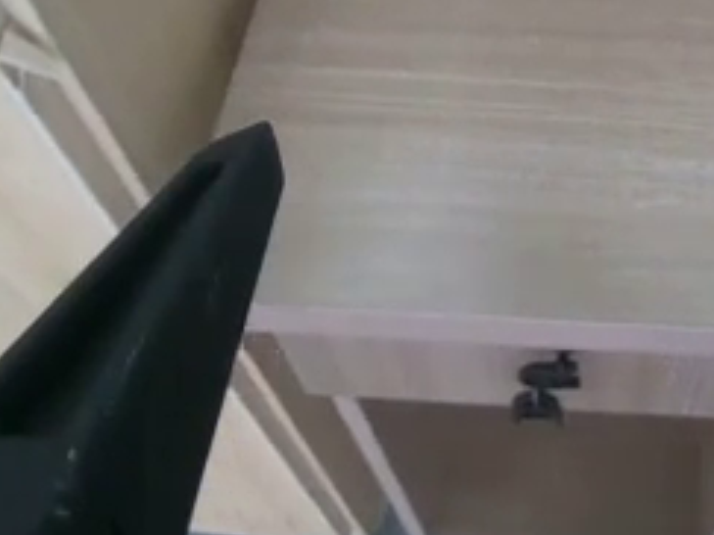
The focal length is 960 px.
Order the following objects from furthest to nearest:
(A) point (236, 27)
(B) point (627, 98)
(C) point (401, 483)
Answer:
(C) point (401, 483), (A) point (236, 27), (B) point (627, 98)

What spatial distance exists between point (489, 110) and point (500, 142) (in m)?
0.02

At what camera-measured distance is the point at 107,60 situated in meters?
0.44

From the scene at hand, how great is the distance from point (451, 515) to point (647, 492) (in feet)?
0.65

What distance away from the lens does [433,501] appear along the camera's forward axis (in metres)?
0.96

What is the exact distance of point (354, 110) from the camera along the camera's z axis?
0.49m

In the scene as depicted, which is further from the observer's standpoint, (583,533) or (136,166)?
(583,533)

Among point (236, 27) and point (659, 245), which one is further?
point (236, 27)

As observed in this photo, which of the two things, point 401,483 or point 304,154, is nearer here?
point 304,154

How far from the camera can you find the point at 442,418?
1005 millimetres

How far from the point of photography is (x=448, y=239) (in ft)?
1.45

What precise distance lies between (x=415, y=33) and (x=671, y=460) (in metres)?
0.64

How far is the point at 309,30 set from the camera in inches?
20.35

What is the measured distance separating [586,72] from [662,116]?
0.05 meters

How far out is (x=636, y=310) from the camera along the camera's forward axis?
1.345 ft

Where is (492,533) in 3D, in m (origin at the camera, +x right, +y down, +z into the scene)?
(0.136, 0.261, 0.970)

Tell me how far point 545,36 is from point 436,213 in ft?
0.39

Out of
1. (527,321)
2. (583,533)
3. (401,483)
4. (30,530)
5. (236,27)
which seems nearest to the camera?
(30,530)

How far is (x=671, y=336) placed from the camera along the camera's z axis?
40.9 centimetres

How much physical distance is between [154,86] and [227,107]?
3.5 cm

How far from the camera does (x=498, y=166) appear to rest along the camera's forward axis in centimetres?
45.8

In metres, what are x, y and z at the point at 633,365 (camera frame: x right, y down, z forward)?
(0.138, 0.050, 0.476)

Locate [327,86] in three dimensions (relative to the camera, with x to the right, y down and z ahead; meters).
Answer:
(-0.013, -0.090, 0.497)
